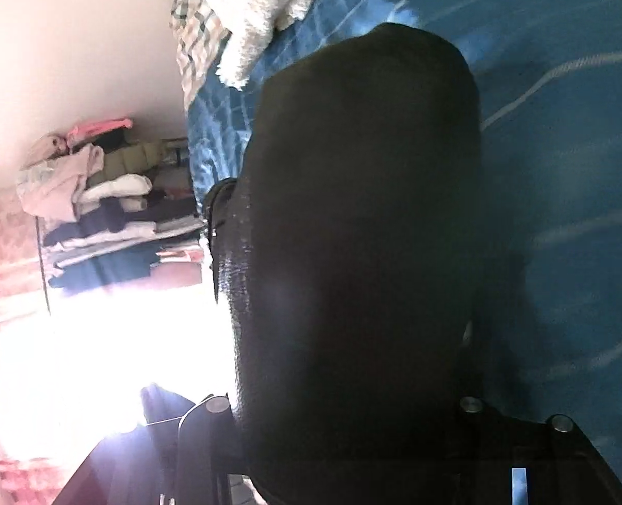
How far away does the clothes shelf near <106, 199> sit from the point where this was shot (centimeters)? 145 centimetres
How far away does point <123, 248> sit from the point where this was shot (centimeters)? 154 centimetres
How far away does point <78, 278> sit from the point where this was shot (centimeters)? 142 centimetres
